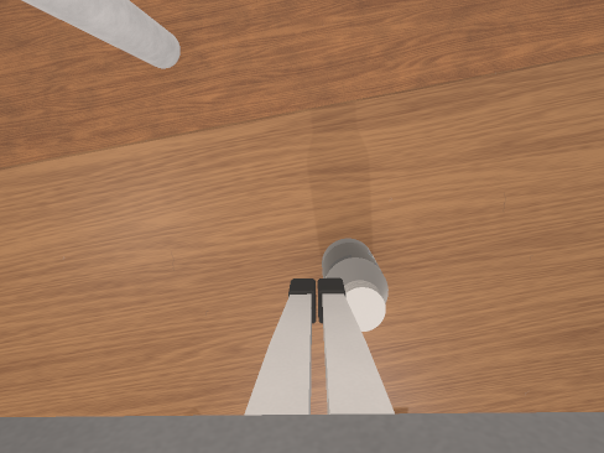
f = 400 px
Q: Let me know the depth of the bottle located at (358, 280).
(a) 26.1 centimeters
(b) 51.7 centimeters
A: (a)
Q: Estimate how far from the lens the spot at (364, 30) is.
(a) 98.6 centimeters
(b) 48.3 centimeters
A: (a)
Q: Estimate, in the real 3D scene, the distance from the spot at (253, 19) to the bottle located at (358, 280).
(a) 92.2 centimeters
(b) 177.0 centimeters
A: (a)
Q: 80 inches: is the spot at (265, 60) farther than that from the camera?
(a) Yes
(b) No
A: (b)
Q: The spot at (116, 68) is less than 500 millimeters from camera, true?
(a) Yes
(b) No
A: (b)
